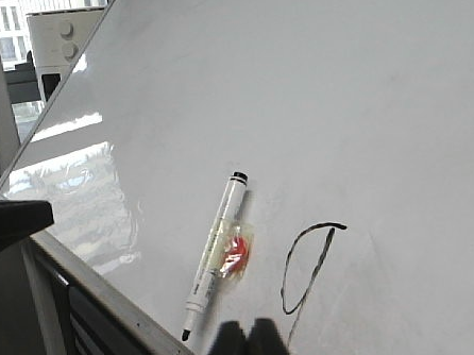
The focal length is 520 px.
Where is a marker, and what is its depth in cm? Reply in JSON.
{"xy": [234, 195], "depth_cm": 40.8}
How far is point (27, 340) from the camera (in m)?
1.130
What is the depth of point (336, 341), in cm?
31.4
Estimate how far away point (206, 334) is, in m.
0.391
